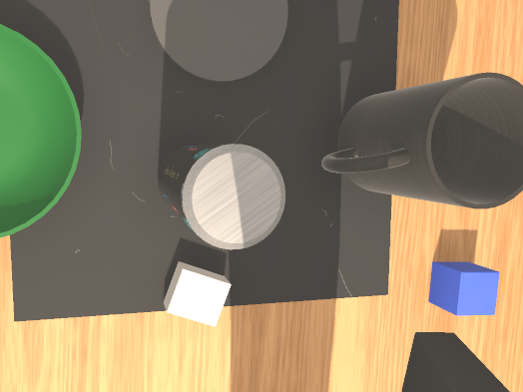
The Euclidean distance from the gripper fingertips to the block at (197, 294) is 10 in.
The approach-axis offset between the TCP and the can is 5 in.
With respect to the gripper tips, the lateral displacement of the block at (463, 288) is 8 in right.
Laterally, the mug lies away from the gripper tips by 8 in right.
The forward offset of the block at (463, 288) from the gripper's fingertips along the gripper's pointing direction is 9 in.
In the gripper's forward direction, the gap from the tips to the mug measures 10 in.
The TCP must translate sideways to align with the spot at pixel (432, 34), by 8 in right.
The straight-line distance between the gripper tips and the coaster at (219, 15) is 12 in.
